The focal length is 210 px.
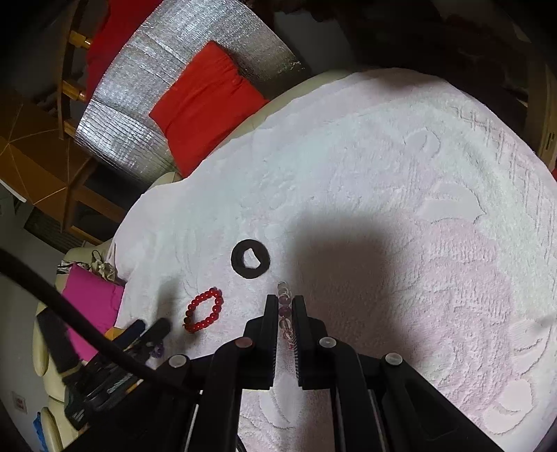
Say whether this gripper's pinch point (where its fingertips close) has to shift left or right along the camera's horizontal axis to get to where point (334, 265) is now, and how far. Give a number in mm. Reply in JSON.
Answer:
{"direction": "right", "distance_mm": 42}

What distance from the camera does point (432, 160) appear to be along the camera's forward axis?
145 mm

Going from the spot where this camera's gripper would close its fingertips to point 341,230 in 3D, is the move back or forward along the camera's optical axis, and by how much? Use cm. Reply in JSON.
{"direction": "forward", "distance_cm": 5.1}

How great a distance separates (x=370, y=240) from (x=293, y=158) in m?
0.158

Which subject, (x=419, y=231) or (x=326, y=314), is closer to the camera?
(x=419, y=231)

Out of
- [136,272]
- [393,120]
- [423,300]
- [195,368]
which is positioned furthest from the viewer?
[136,272]

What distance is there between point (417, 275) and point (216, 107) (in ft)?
2.354

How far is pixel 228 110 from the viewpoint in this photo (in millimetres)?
569

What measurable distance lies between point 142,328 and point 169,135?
0.736 meters

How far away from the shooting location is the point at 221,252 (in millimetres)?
270

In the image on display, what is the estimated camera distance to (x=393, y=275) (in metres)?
0.138

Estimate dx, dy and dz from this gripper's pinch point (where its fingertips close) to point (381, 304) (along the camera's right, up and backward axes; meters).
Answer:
(0.069, -0.005, -0.006)

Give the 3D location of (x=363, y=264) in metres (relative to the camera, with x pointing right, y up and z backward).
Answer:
(0.063, -0.014, -0.156)

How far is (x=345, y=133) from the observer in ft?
0.733

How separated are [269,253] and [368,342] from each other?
13.1 cm

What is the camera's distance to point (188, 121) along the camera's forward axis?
61.2 cm

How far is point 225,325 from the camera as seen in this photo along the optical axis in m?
0.216

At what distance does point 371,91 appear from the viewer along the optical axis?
0.229 meters

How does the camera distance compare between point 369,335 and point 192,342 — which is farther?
point 192,342

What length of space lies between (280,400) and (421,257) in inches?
6.22

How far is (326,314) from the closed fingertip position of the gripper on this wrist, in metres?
0.048

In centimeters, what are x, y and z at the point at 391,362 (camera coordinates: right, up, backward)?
(4.2, -4.5, -6.5)

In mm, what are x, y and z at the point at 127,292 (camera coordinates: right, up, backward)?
(-512, -157, -562)

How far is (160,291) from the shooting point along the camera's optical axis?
1.164 ft

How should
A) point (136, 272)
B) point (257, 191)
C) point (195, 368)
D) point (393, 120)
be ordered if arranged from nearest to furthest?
point (195, 368) < point (393, 120) < point (257, 191) < point (136, 272)

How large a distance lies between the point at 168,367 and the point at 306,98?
1.358 feet
